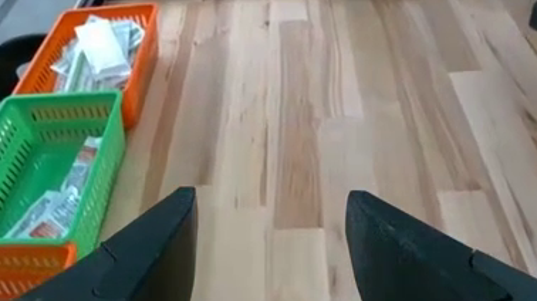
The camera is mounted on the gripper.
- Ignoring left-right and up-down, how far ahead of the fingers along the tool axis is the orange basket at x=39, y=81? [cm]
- Something like 34.2 centimeters.
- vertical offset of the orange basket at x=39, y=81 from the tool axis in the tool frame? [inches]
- You'd move 1.8 inches down.
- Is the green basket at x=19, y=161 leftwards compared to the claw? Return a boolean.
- True
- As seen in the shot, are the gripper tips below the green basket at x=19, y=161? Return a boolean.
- True.
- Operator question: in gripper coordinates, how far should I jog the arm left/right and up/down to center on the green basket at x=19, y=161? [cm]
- Shift 20.8 centimeters left and 10.5 centimeters down.
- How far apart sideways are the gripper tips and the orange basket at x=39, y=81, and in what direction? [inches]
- I'd say 8.1 inches left.
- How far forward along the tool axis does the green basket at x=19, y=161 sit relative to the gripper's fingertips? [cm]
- 28.2 centimeters along the approach axis.
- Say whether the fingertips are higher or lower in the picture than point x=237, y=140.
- The fingertips are lower in the picture.
